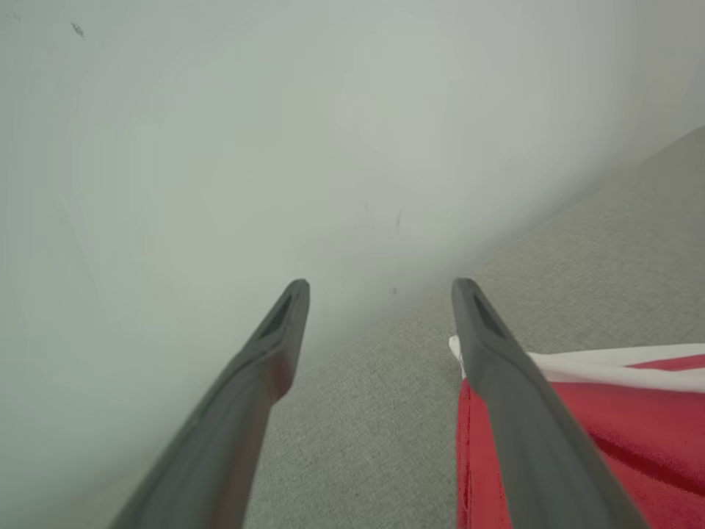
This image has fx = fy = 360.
Checking: how far is the spot at pixel (194, 242) from my camera right now?
=> 33.3 cm
Compare the depth of the spot at pixel (0, 366) and the spot at pixel (512, 319); which is closer to the camera?
=> the spot at pixel (512, 319)
i need the depth for the spot at pixel (328, 109)
=> 33.4 cm
Would the spot at pixel (177, 41) be more than 60 cm from the camera in this shot? (yes/no)
=> no
Estimate the distance from the camera to the spot at pixel (16, 350).
=> 30.6 cm
Are the camera and the spot at pixel (264, 335) more than 20 cm apart? (yes/no)
=> no
